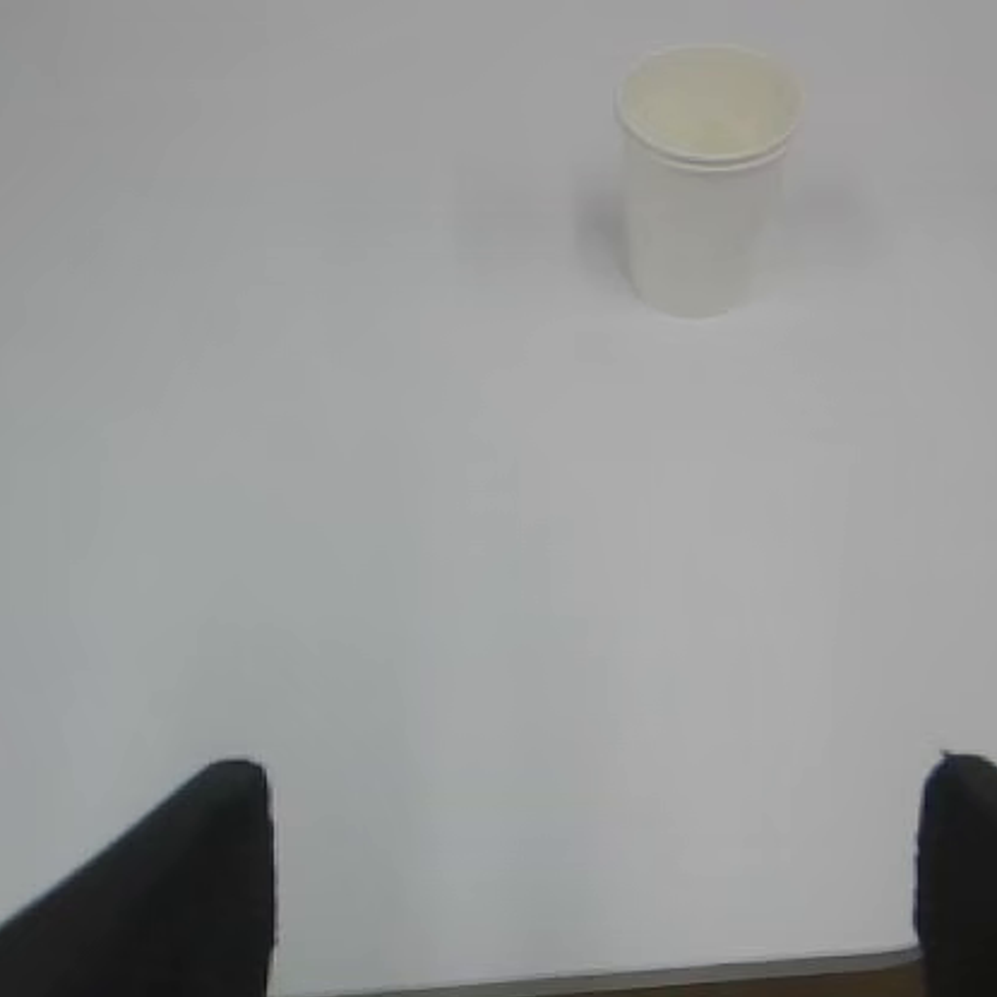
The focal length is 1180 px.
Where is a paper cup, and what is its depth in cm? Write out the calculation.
Position in the image: (709, 109)
Opposite edges: (626, 161), (778, 199)
Apparent size = sqrt((778 - 626)**2 + (199 - 161)**2) = 157 px
Actual size ~ 6.1 cm
Distance = focal length * actual size / apparent size = 1180 * 6.1 / 157 = 45.8 cm
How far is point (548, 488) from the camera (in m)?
0.45
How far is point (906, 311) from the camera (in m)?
0.51
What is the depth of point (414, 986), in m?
0.34
